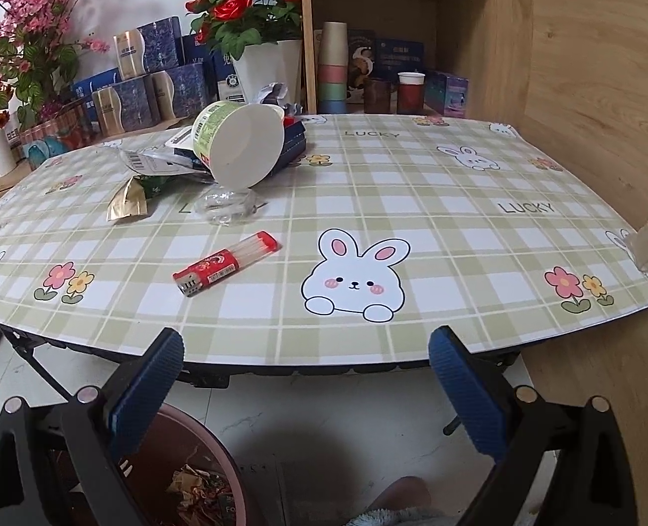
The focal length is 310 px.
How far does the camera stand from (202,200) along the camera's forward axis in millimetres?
307

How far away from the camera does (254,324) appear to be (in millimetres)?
187

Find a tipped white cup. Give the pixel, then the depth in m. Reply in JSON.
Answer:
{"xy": [244, 146], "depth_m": 0.256}

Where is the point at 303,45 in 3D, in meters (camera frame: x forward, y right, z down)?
(0.561, -0.041, -0.486)

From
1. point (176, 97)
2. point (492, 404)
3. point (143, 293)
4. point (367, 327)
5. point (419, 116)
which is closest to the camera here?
point (492, 404)

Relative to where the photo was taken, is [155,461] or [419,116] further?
[419,116]

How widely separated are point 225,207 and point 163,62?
72.9 cm

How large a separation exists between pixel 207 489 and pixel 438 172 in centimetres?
57.7

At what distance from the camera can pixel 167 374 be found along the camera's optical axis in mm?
92

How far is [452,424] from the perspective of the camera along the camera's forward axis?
532mm

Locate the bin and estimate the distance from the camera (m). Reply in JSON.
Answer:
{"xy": [206, 445], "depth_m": 0.258}

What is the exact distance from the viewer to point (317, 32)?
52.1cm

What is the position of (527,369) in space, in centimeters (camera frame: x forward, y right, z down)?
(63.1, 52.6, 28.2)

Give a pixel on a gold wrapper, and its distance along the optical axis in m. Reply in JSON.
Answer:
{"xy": [127, 201], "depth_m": 0.270}

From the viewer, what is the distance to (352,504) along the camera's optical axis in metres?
0.45

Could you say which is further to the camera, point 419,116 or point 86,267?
point 419,116

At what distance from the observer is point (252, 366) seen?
164 millimetres

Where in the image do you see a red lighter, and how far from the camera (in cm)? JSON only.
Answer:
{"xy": [227, 264], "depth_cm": 21.6}

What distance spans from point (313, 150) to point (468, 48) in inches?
22.68

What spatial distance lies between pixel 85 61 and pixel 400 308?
1342mm

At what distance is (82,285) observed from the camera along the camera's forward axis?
0.21m
